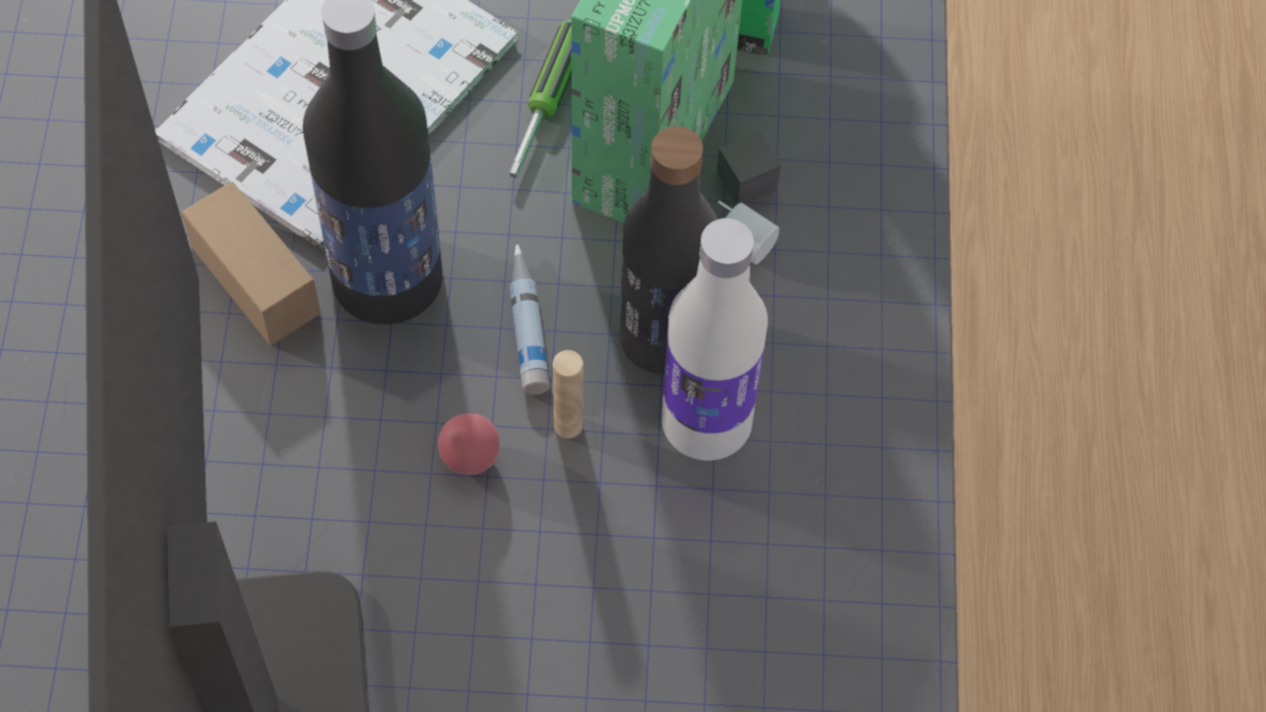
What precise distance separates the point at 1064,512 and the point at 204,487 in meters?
1.158

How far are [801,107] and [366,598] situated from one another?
0.476 metres

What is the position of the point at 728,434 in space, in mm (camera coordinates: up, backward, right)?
(-51, -1467, 61)

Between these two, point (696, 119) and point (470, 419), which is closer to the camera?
point (470, 419)

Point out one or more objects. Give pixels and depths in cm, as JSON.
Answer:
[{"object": "box", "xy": [642, 87], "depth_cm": 142.6}]

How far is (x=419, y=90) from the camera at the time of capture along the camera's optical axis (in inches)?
63.58

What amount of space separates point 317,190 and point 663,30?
9.30 inches

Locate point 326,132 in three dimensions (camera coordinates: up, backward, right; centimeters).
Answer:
(13.4, -136.1, -18.3)

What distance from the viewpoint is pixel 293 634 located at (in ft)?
4.665

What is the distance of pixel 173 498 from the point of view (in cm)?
120.9

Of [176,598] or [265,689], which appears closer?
[176,598]

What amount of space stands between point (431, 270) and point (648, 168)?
159mm

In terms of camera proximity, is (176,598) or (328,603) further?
(328,603)

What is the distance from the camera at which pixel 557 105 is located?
1612 millimetres

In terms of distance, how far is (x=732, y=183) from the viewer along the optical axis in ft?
5.172

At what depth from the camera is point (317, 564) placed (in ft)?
4.774

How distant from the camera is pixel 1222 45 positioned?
255.2 centimetres

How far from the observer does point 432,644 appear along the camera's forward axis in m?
1.432
